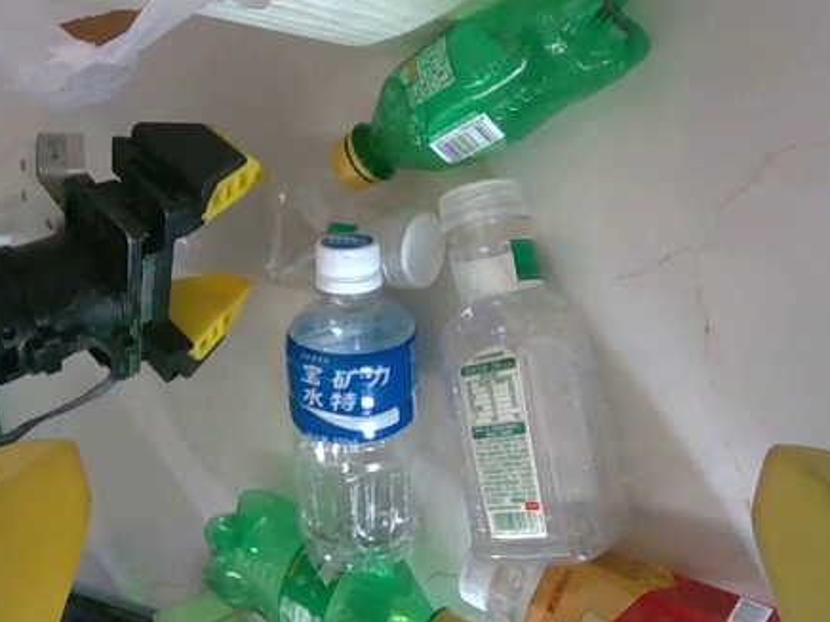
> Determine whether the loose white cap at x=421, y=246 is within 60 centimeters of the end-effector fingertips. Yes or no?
yes
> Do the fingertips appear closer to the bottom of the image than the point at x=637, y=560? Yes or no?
no
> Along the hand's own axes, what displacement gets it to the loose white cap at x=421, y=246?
0.1 centimeters right; 11.4 centimeters down; 26.4 centimeters forward
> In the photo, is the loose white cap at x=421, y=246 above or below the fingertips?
above
